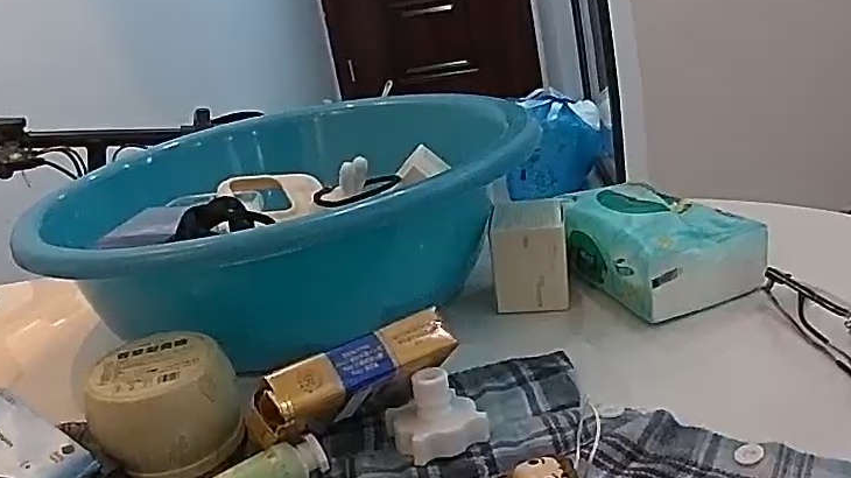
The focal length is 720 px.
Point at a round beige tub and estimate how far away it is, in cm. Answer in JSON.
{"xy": [166, 400], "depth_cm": 29.3}
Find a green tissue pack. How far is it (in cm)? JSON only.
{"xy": [669, 245], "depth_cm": 34.9}
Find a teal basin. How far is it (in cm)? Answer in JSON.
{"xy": [267, 255], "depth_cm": 30.9}
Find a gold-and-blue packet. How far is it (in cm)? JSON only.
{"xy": [352, 373], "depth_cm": 28.3}
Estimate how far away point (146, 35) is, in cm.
193.0
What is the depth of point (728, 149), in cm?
142.8
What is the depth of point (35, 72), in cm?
141.8
